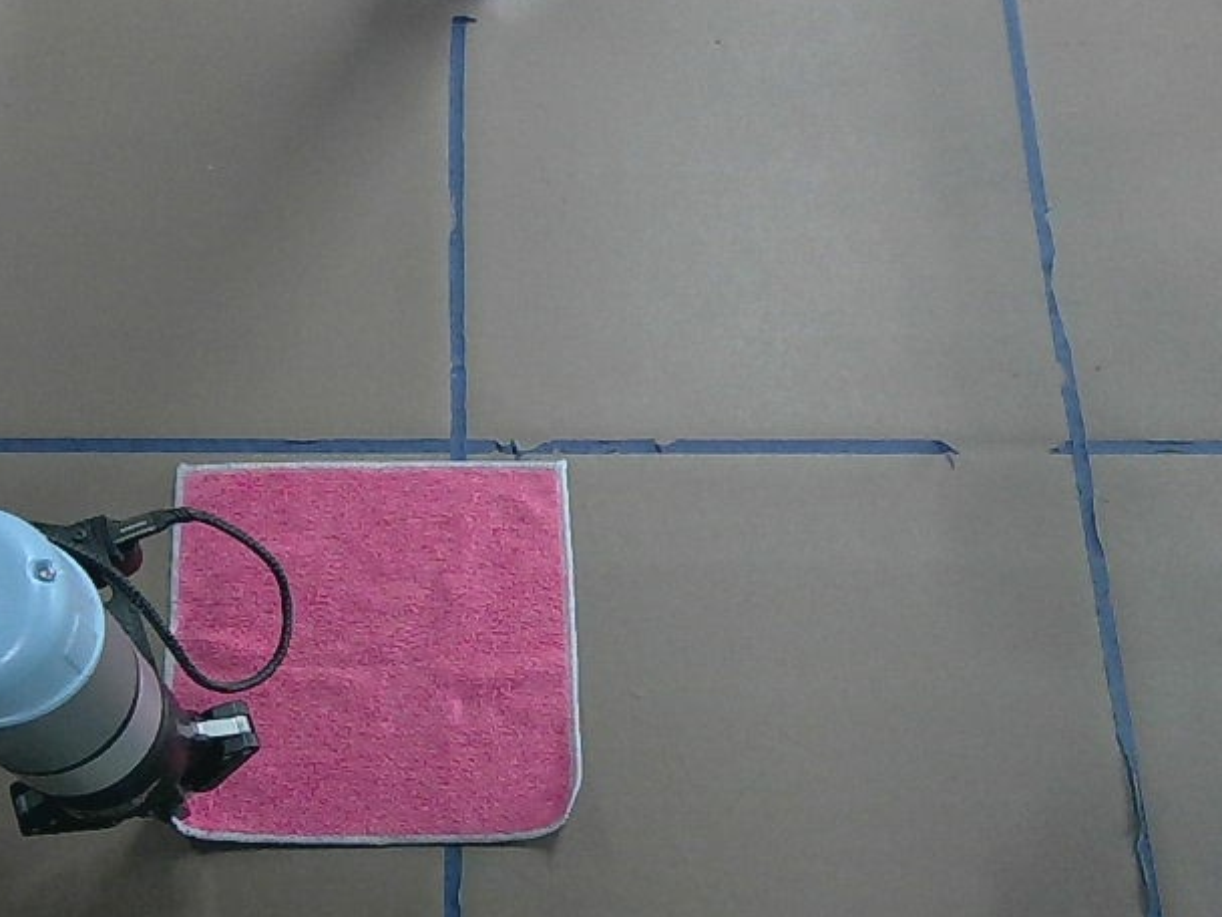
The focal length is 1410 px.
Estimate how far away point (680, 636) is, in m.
0.853
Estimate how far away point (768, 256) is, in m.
0.947
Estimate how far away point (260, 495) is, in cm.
88.2
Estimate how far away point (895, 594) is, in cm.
86.3
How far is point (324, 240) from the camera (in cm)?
94.8
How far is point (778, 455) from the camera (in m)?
0.897
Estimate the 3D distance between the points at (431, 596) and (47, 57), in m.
0.500
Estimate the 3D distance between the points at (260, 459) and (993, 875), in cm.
50.7
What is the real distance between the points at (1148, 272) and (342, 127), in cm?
55.9
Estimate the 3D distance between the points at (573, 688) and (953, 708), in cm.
22.6
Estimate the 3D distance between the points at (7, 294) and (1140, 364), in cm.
75.2
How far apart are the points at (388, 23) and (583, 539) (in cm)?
42.9
